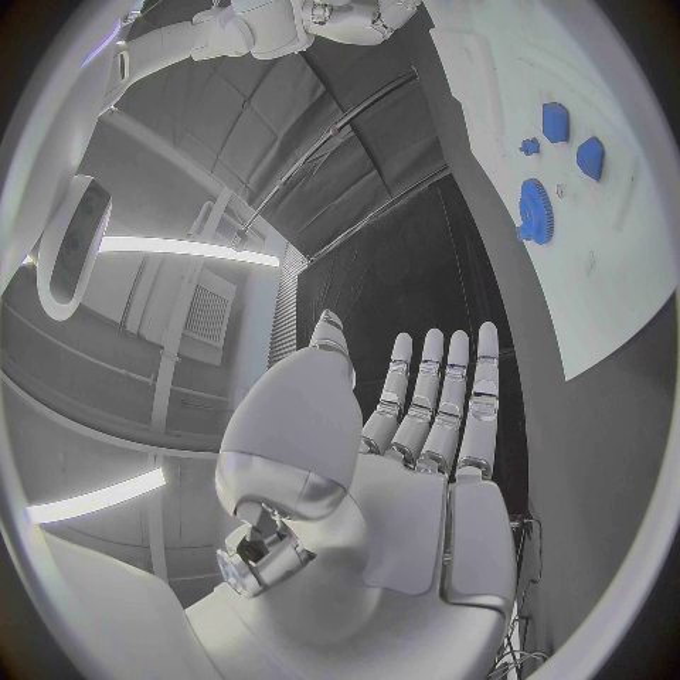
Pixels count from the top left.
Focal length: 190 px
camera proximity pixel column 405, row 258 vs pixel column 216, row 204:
pixel column 405, row 258
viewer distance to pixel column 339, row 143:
0.665 meters
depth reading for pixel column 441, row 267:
0.552 meters
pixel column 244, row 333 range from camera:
1.655 meters
